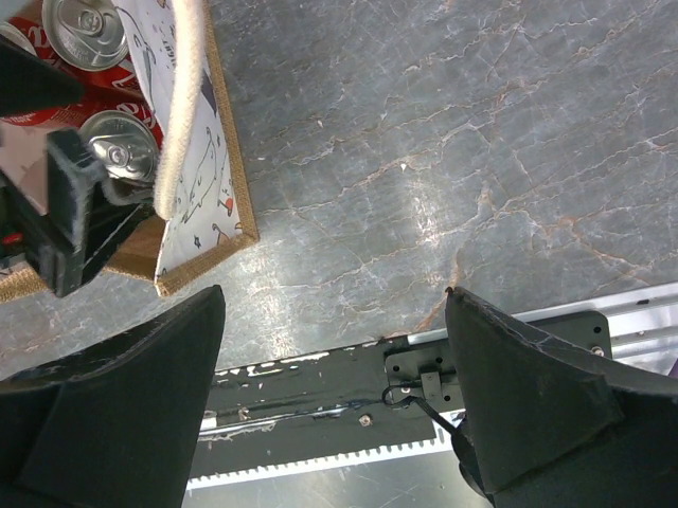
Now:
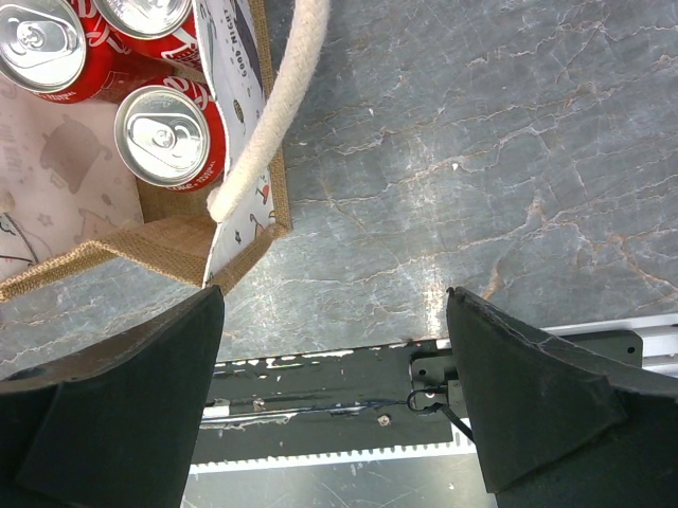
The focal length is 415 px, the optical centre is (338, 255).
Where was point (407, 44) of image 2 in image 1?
[346, 60]
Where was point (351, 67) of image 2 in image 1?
[297, 85]
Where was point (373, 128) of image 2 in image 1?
[323, 138]
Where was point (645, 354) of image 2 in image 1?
[613, 333]
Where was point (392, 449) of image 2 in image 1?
[377, 450]
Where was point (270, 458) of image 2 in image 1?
[260, 468]
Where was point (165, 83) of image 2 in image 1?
[118, 108]
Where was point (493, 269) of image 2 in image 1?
[452, 261]
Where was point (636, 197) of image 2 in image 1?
[578, 180]
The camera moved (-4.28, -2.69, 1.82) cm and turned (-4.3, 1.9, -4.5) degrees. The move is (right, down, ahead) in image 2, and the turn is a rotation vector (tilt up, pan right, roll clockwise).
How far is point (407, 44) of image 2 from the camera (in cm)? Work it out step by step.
Same point in image 1: (346, 60)
Lens distortion: small
With the camera's turn undone = (346, 60) rotated by (4.3, -1.9, 4.5) degrees = (349, 21)
Parallax in x = 349 − 407 = -58 px
Pixels from centre = 349 − 338 = 11 px
Depth = (focal length × move right − pixels from centre × move ahead) / parallax = (415 × (-4.28) − 11 × 1.82) / (-58) = (-1776.2 − 20.02) / (-58) = -1796.22 / (-58) = 31.0 cm
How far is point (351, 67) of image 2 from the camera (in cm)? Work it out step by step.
Same point in image 1: (297, 85)
Lens distortion: small
With the camera's turn undone = (297, 85) rotated by (4.3, -1.9, 4.5) degrees = (297, 43)
Parallax in x = 297 − 351 = -54 px
Pixels from centre = 297 − 338 = -41 px
Depth = (focal length × move right − pixels from centre × move ahead) / parallax = (415 × (-4.28) − (-41) × 1.82) / (-54) = (-1776.2 − (-74.62)) / (-54) = -1701.58 / (-54) = 31.5 cm
